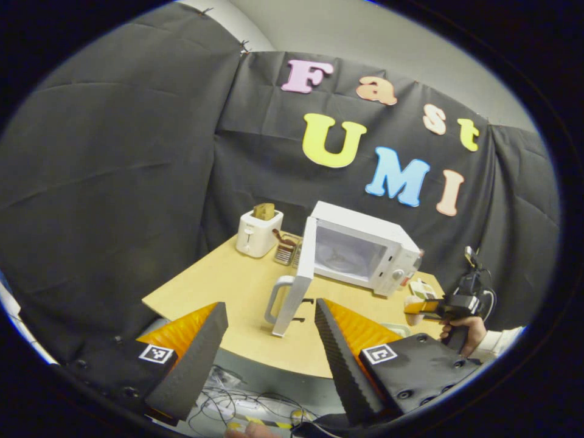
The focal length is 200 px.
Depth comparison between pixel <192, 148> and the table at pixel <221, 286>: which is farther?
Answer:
pixel <192, 148>
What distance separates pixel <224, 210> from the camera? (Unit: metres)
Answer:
about 1.18m
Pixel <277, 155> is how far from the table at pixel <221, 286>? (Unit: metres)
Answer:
about 0.84m
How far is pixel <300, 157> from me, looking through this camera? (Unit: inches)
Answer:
about 41in
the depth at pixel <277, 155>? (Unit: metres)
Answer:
about 1.05m
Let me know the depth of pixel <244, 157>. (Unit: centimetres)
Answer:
about 107cm
